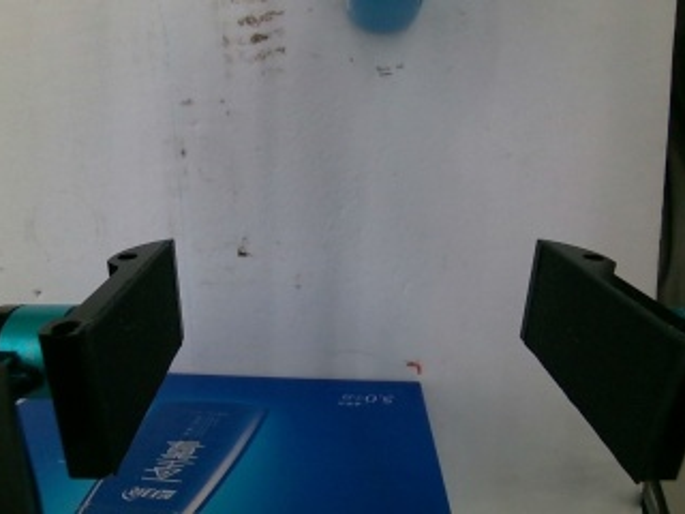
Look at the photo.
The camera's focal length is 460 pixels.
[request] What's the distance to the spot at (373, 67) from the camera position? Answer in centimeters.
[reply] Its depth is about 28.5cm.
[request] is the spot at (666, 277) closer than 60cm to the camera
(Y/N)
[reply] Y
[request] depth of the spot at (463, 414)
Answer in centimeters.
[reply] It's about 31.0cm away.
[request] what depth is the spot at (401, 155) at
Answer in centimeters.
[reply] It's about 29.1cm away.
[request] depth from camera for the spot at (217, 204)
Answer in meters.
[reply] The spot at (217, 204) sits about 0.300m away.
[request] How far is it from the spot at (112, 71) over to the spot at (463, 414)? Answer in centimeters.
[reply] roughly 32.2cm
